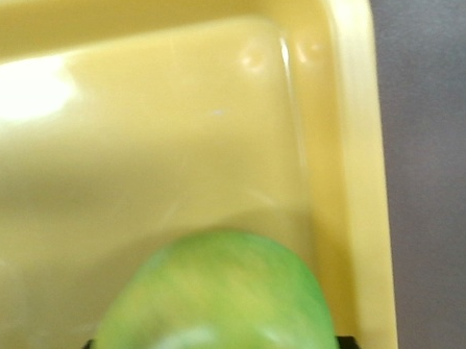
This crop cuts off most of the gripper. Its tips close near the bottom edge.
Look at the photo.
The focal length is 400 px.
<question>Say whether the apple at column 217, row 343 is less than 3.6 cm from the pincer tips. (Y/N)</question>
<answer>N</answer>
